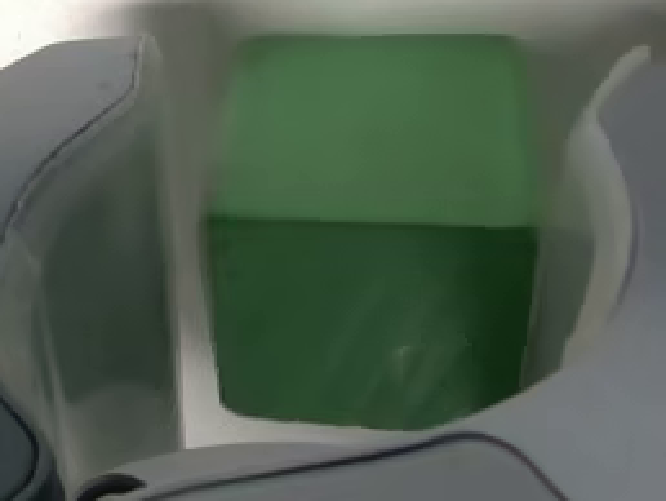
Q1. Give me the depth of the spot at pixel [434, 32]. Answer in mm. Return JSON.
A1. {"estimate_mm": 148}

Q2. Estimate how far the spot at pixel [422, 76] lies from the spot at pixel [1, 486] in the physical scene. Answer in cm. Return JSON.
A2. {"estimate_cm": 8.9}

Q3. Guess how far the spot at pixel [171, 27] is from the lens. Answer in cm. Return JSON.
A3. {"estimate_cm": 14.9}

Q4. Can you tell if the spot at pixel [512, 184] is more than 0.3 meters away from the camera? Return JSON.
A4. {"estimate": false}

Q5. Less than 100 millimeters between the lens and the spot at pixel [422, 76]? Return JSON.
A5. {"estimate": false}

